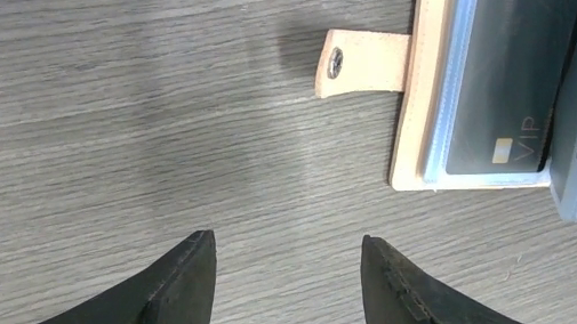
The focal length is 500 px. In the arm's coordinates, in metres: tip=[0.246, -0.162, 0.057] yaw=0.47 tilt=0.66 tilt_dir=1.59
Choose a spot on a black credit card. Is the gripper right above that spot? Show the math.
Black credit card: at (513, 69)
Going straight down, the gripper lands at: (247, 199)
Gap right in the image ≈ 0.107 m
Gap up in the image ≈ 0.049 m
Image right, in the arm's axes = (cos(yaw), sin(yaw)) = (cos(0.47), sin(0.47)) = (0.892, 0.453)
Image up, in the arm's axes = (-sin(yaw), cos(yaw)) = (-0.453, 0.892)
Move = gap right · image right + gap up · image up = 0.107 · (0.892, 0.453) + 0.049 · (-0.453, 0.892) = (0.073, 0.092) m
Goal = tip + move = (0.246, -0.162) + (0.073, 0.092) = (0.319, -0.070) m
Length of the move = √(0.073² + 0.092²) = 0.117 m
Lined up (within 0.02 m)? 0.117 ≥ 0.02, so no
